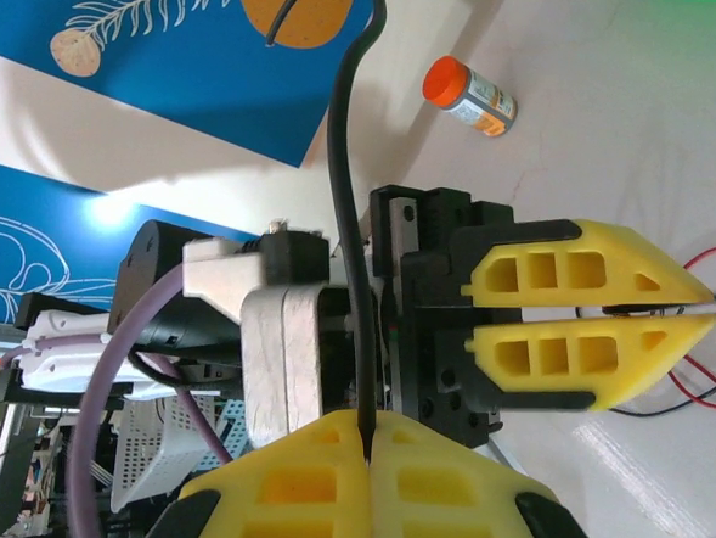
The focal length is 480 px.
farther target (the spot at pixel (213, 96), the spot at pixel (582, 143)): the spot at pixel (213, 96)
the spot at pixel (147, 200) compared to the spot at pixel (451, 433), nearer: the spot at pixel (451, 433)
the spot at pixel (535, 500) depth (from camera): 6 cm
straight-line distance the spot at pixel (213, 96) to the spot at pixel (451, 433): 57 cm
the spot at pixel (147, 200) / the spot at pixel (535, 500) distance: 68 cm
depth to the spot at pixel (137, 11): 54 cm
